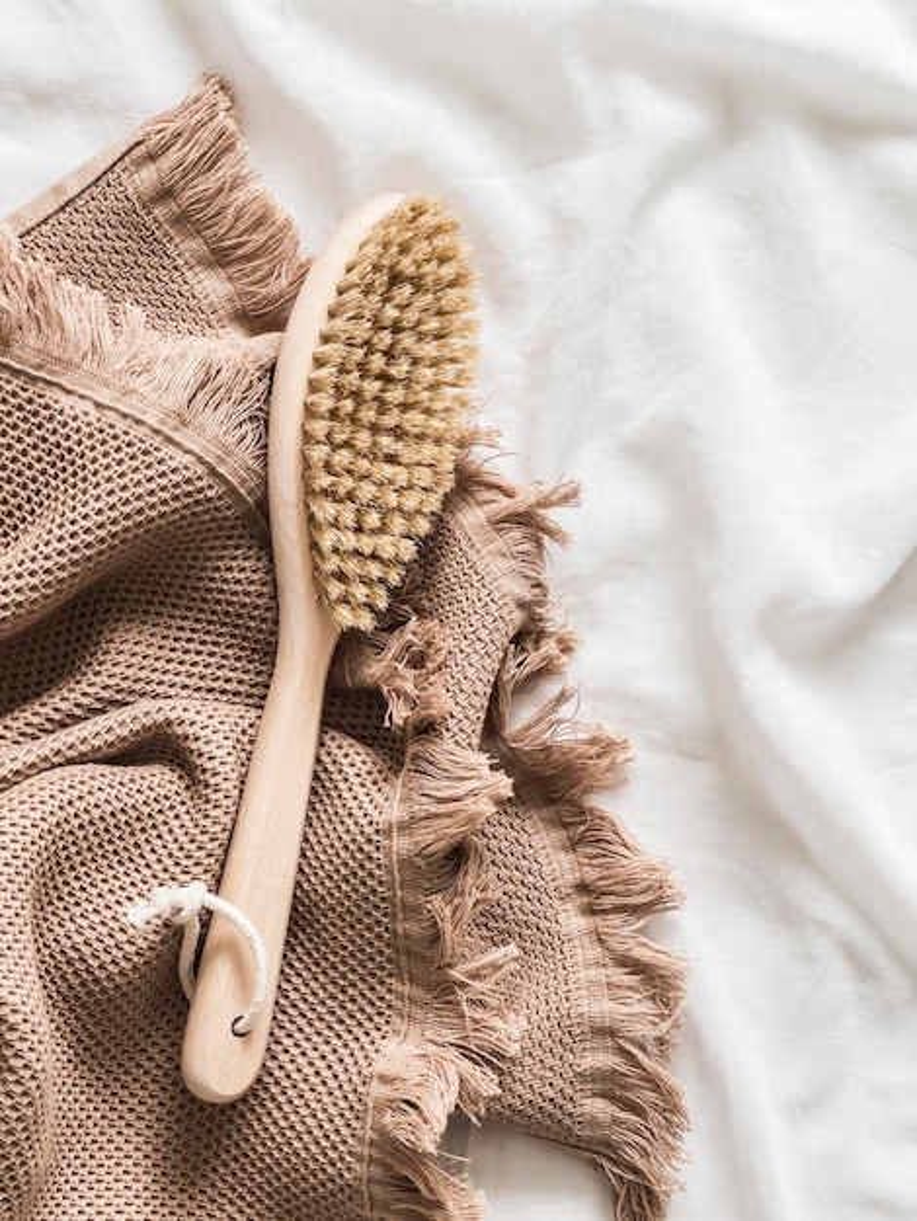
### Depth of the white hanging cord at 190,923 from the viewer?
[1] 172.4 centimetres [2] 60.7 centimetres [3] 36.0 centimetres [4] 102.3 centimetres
2

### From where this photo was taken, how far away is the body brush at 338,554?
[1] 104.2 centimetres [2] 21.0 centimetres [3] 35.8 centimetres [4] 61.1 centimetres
4

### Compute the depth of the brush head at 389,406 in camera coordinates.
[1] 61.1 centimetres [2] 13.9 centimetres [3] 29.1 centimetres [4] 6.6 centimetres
1

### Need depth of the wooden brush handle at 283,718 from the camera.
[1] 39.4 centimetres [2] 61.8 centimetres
2

